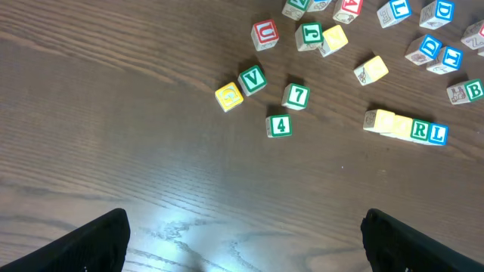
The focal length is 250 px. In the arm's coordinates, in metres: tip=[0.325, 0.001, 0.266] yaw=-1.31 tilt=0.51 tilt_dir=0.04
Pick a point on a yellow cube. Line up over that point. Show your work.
Yellow cube: pixel (229, 97)
Where the gripper would land: (220, 165)
Gap right in the picture ≈ 0.011 m
Gap up in the picture ≈ 0.096 m
Picture right, in the arm's axes = (cos(yaw), sin(yaw)) = (cos(-1.31), sin(-1.31)) = (0.258, -0.966)
Picture up, in the arm's axes = (-sin(yaw), cos(yaw)) = (0.966, 0.258)
Move = gap right · picture right + gap up · picture up = 0.011 · (0.258, -0.966) + 0.096 · (0.966, 0.258) = (0.096, 0.014) m
Goal = tip + move = (0.325, 0.001) + (0.096, 0.014) = (0.421, 0.015) m
Distance to move = √(0.096² + 0.014²) = 0.097 m
Lined up before the move (within 0.02 m)? 0.097 ≥ 0.02, so no
